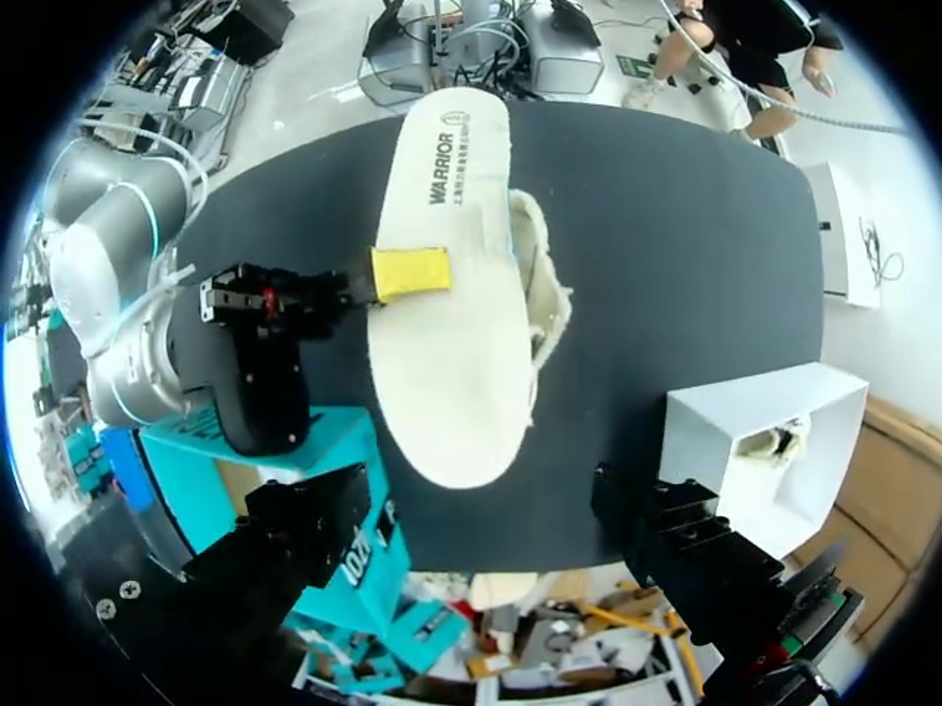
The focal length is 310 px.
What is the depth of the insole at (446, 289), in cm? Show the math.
True size: about 7.0 cm
Opposite edges: (378, 297), (521, 281)
Size in pixels = sqrt((521 - 378)^2 + (297 - 281)^2) = 144 px
Distance = focal length * true size / size in pixels = 310 * 7.0 / 144 = 15.1 cm
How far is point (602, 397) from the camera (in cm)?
35.1
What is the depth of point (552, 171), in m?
0.30
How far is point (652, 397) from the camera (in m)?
0.35
